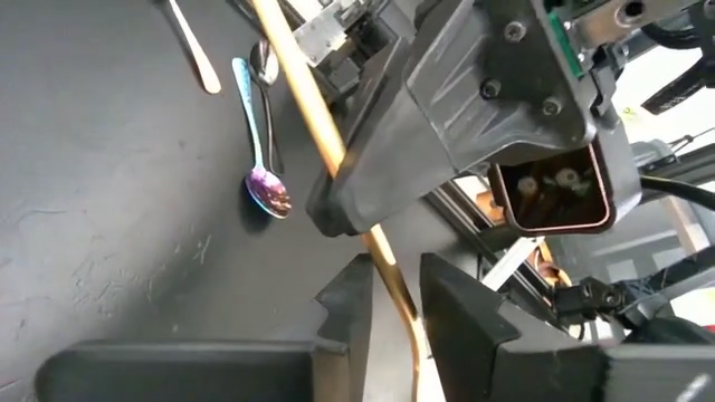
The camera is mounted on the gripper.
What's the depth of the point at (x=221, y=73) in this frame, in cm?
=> It's roughly 38.7 centimeters from the lens.
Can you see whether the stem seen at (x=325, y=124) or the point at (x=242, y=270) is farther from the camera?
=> The point at (x=242, y=270) sits farther back.
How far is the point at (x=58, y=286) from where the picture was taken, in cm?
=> That's 22.9 centimeters.
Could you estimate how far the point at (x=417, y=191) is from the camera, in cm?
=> Somewhere near 9.9 centimeters.
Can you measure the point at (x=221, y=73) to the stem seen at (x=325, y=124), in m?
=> Estimated: 0.344 meters.
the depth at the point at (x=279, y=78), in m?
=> 0.445 meters or so.
